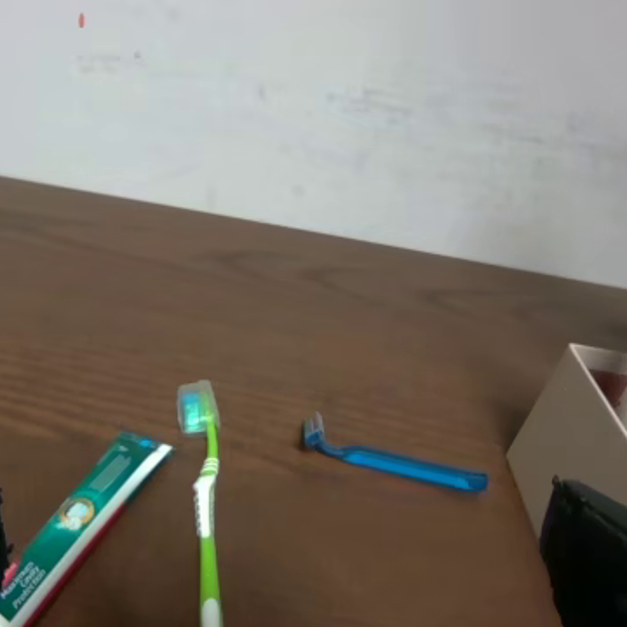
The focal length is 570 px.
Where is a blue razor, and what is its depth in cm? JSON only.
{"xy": [462, 479], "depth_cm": 32.9}
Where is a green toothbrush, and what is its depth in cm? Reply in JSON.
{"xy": [199, 418], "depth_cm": 33.1}
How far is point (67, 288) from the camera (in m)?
0.44
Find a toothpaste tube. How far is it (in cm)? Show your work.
Position in the image: (60, 547)
Edges: (52, 515), (91, 547)
Span in pixels = √((91 - 52)² + (547 - 515)²) = 50 px
True span ≈ 2.3 cm
Depth = focal length × true span / span in pixels = 570 × 2.3 / 50 = 26.2 cm
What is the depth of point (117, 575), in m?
0.25
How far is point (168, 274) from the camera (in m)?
0.49
